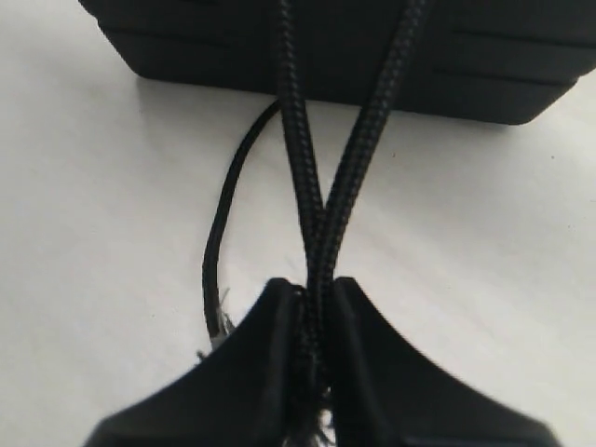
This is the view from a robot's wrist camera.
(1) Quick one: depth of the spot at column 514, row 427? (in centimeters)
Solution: 5.4 cm.
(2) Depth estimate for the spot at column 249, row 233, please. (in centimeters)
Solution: 25.7 cm.
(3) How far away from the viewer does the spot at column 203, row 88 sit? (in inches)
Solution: 12.3 in.
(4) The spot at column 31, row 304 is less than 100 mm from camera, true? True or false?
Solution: False.
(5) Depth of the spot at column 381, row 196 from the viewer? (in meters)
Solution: 0.278 m.
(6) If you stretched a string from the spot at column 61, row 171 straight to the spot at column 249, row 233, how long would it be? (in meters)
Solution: 0.115 m.
